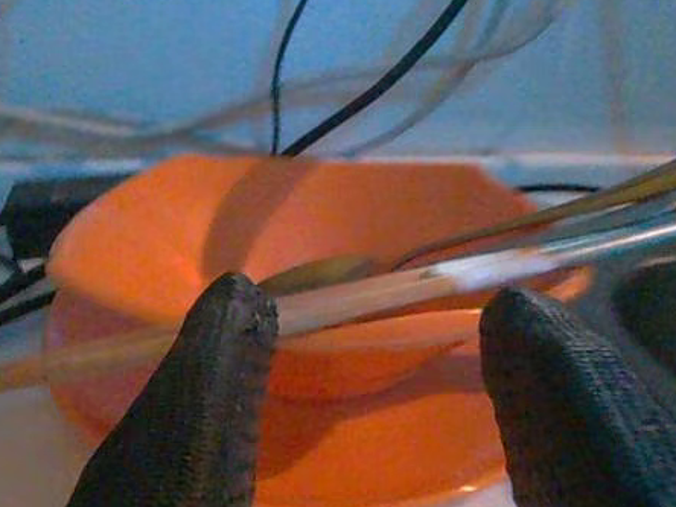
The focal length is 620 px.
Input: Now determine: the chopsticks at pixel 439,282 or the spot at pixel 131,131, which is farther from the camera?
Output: The spot at pixel 131,131, I'd say.
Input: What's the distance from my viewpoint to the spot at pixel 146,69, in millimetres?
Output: Roughly 370 millimetres from the viewpoint.
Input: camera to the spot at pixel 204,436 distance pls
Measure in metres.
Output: Around 0.065 metres.
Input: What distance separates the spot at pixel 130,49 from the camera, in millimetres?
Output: It's about 364 millimetres away.
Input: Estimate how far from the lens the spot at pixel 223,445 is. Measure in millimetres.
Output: Estimated at 65 millimetres.
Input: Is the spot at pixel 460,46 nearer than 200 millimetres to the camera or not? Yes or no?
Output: No
